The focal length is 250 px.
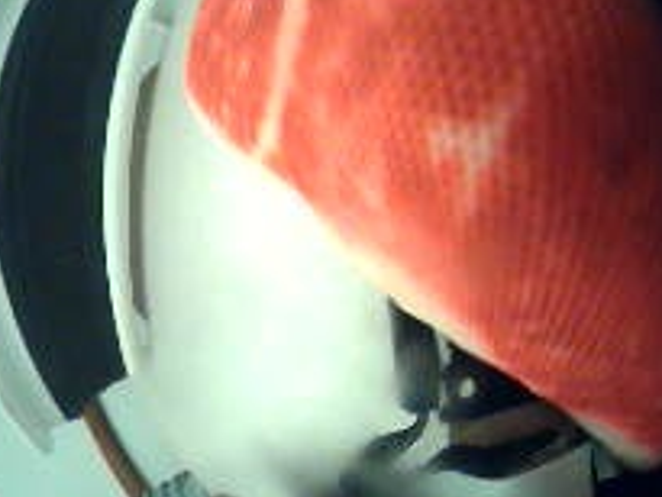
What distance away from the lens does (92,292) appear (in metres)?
0.118

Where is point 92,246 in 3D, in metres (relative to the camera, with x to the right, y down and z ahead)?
(-0.146, -0.001, 0.113)

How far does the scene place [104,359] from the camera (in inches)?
5.27

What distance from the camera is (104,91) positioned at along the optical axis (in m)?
0.090

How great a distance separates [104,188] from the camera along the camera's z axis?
4.42 inches

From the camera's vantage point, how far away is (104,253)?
12.2cm

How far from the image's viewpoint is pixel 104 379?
134mm

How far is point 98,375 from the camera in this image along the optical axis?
129mm

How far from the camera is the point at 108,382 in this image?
0.451 feet

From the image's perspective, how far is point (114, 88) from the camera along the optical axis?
94mm
